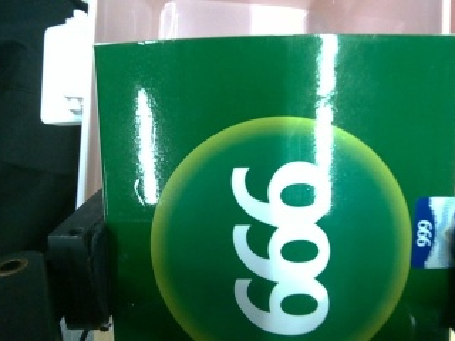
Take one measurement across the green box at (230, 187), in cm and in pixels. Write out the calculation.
Physical size ≈ 7.7 cm
Edge pixels: (103, 188), (453, 186)
Size in the image = √((453 − 103)² + (188 − 186)²) = 350 px
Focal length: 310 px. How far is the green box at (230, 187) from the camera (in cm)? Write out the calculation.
Depth = focal length × physical size ÷ size in the image = 310 × 7.7 ÷ 350 = 6.8 cm
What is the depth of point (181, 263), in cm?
7.0
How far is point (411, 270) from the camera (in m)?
0.070
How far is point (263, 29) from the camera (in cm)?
25.8
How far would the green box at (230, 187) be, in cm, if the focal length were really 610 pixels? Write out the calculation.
Depth = focal length × physical size ÷ size in the image = 610 × 7.7 ÷ 350 = 13.4 cm
